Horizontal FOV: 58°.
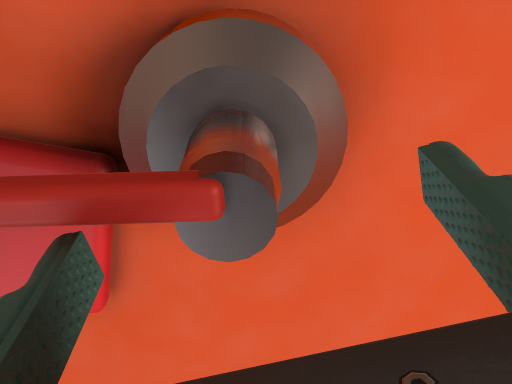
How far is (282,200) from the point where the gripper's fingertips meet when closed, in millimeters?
49

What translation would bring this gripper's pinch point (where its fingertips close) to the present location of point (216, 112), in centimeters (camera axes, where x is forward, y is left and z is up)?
(2.8, 1.4, 3.9)

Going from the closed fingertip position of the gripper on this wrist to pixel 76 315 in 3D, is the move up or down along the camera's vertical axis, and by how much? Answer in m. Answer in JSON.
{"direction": "down", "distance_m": 0.029}

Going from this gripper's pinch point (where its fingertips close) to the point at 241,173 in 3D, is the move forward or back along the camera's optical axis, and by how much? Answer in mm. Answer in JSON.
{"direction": "back", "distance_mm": 19}

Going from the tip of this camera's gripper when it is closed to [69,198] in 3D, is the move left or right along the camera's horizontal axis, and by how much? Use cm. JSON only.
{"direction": "left", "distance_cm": 5.2}

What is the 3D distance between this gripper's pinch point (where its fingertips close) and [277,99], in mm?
52

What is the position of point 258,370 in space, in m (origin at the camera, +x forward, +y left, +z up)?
(0.064, 0.000, -0.025)

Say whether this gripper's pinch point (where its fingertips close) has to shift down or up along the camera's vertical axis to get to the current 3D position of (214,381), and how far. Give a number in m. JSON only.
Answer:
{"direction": "down", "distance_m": 0.019}

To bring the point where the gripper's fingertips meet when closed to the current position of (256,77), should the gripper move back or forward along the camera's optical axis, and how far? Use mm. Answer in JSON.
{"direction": "forward", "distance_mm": 22}

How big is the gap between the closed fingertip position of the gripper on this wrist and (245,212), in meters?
0.013

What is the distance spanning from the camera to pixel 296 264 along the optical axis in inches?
10.86

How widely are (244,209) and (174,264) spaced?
0.148 meters

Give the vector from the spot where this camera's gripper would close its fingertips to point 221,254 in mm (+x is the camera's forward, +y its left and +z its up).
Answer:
(-6, 10, -12)

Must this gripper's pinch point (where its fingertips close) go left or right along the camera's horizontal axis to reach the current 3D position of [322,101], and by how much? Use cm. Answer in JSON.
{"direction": "right", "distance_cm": 2.8}

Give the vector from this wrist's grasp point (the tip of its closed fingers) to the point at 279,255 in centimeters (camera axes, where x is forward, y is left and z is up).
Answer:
(12.0, -1.5, -3.0)

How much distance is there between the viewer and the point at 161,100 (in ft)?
0.586

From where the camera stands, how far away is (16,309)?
118 millimetres

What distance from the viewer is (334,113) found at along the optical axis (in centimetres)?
19.1

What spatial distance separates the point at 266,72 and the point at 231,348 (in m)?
0.201
